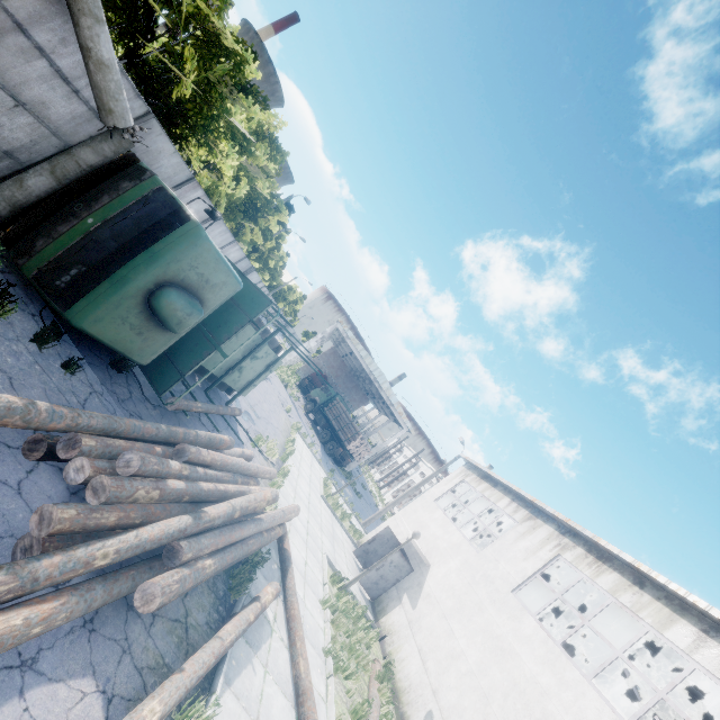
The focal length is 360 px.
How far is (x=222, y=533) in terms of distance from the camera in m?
6.07

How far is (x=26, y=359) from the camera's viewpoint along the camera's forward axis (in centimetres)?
560

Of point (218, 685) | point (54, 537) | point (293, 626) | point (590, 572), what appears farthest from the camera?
point (590, 572)

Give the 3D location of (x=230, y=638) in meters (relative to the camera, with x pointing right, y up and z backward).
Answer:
(-1.95, -4.17, -5.39)

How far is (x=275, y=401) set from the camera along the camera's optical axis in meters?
24.4

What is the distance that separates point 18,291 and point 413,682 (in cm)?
1438

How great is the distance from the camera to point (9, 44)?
18.1ft

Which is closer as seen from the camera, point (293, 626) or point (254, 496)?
point (254, 496)

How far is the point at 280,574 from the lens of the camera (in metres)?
9.20

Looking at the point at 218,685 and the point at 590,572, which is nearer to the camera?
the point at 218,685

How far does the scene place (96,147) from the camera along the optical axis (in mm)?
6453

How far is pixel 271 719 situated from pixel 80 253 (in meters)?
8.47

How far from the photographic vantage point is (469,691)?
391 inches

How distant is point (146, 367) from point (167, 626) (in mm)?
5399

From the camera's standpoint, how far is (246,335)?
39.6 feet

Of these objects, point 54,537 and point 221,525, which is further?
point 221,525

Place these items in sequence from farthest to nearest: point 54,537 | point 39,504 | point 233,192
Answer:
point 233,192 > point 39,504 > point 54,537

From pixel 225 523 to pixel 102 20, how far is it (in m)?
8.44

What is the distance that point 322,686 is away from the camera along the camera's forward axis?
7.75m

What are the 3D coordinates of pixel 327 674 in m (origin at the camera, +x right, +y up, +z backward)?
(-0.73, -7.18, -8.22)

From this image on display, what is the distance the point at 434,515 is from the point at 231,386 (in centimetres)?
1233

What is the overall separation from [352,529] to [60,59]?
2078cm

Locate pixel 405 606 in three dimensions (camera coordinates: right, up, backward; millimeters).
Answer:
(1785, -9673, -14102)
